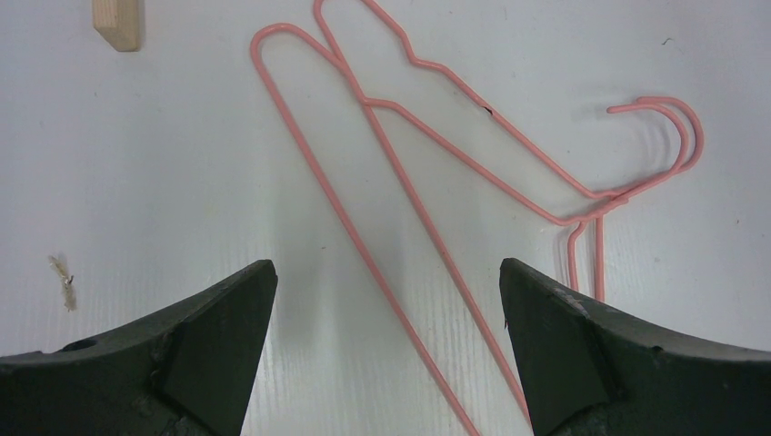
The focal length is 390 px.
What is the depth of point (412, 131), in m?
0.244
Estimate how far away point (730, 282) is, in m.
0.261
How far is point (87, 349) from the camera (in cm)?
6.9
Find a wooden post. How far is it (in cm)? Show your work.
Location: (119, 29)
Opposite edges: (94, 25), (139, 25)
Size in the image = 139 - 94 = 45 px
Physical size ≈ 2.4 cm
Depth = focal length × physical size / size in the image = 390 × 2.4 / 45 = 20.8 cm
